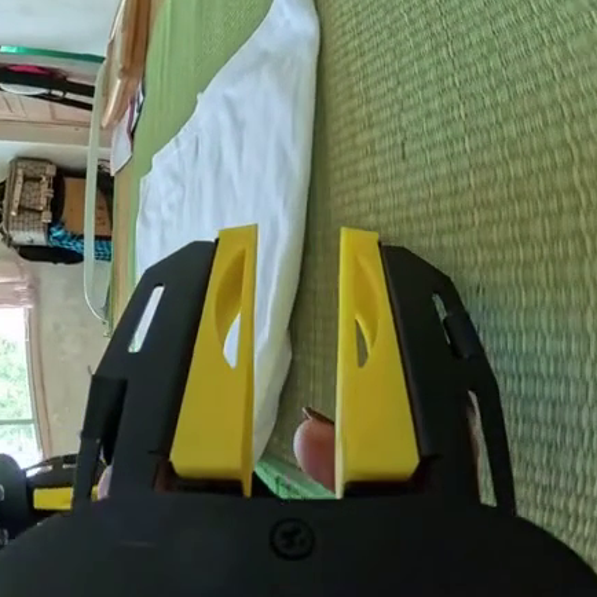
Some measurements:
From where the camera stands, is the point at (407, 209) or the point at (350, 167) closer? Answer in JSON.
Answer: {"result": "point at (407, 209)"}
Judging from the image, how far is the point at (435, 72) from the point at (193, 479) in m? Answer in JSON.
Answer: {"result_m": 0.167}
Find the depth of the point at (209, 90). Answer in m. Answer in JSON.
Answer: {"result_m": 0.346}
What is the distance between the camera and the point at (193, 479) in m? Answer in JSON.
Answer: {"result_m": 0.064}
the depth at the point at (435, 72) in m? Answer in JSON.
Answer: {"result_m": 0.141}
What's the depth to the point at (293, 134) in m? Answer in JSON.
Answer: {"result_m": 0.218}
